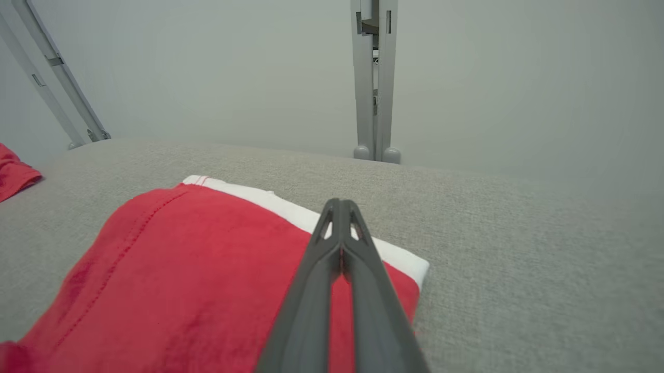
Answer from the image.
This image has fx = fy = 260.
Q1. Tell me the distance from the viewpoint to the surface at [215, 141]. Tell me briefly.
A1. 29.8 in or so.

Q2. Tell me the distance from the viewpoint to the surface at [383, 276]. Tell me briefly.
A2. 2.7 in or so.

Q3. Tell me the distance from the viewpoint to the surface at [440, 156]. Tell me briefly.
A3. 21.6 in or so.

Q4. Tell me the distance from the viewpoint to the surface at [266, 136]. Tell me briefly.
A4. 26.8 in or so.

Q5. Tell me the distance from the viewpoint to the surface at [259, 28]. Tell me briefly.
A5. 20.6 in or so.

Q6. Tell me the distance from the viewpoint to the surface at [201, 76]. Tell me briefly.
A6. 25.2 in or so.

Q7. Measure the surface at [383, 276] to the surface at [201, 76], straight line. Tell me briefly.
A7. 28.8 in or so.

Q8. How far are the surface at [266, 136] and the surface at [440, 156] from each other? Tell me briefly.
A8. Around 17.1 in, point to point.

